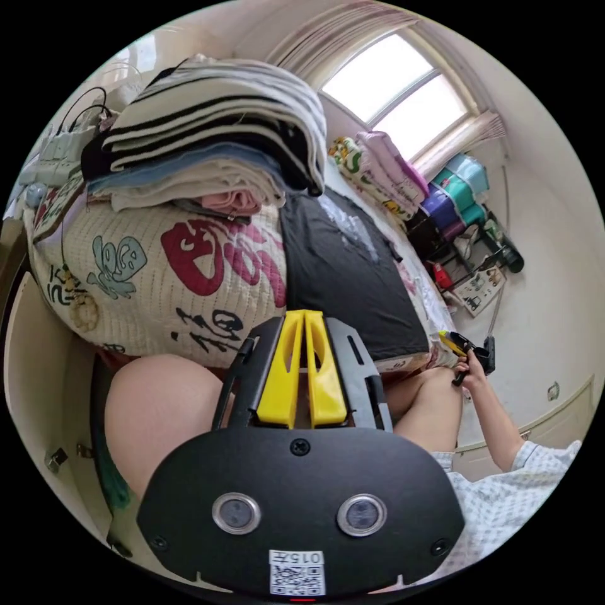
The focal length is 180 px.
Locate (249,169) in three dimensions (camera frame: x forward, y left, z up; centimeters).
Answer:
(22.3, 8.6, 22.1)

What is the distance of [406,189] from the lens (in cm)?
163.9

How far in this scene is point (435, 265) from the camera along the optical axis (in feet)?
8.119

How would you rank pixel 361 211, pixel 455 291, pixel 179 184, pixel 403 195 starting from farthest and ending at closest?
pixel 455 291
pixel 403 195
pixel 361 211
pixel 179 184

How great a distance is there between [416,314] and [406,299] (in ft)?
0.312

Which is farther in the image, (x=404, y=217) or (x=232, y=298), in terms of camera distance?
(x=404, y=217)

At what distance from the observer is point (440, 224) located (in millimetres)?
2207

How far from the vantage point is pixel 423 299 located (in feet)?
3.285

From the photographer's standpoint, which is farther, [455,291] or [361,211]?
[455,291]

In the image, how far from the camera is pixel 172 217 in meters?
0.252

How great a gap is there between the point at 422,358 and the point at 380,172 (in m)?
1.937

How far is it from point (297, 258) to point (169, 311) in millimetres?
303

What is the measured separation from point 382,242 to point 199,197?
37.26 inches

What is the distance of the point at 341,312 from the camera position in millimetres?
429

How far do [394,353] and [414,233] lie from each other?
275.4cm

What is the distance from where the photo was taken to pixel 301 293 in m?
0.376

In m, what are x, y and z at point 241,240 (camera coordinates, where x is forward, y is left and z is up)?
(0.357, 0.136, 0.150)

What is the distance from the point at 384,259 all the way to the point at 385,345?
51.0cm

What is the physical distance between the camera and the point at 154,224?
0.734ft

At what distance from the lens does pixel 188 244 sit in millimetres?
262

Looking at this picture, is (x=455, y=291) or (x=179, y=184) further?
(x=455, y=291)

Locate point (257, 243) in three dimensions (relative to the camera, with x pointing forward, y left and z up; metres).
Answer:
(0.375, 0.104, 0.147)

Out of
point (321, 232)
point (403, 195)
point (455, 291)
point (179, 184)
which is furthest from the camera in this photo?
point (455, 291)
